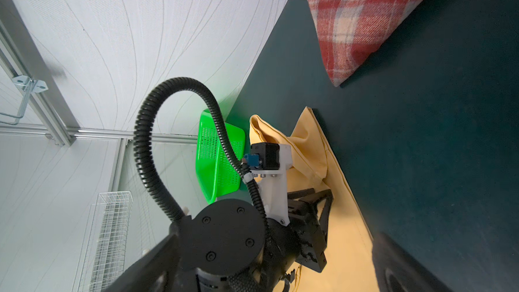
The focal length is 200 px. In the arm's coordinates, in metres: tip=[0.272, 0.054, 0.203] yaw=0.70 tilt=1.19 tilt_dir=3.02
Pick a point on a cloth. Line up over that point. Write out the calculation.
Cloth: pixel (341, 289)
Spot straight below the gripper: (446, 217)
Offset right in the picture ≈ -0.143 m
Offset up in the picture ≈ -0.103 m
Picture right, in the arm's axes = (cos(yaw), sin(yaw)) = (cos(0.70), sin(0.70)) = (0.765, 0.644)
Picture up, in the arm's axes = (-sin(yaw), cos(yaw)) = (-0.644, 0.765)
Move = offset right × picture right + offset up × picture up = -0.143 × (0.765, 0.644) + (-0.103) × (-0.644, 0.765) = (-0.043, -0.171) m
New position = tip + move = (0.272, 0.054) + (-0.043, -0.171) = (0.229, -0.117) m
Distance to move = √((-0.043)² + (-0.171)²) = 0.176 m
Lined up before the move (within 0.02 m)? 0.176 ≥ 0.02, so no
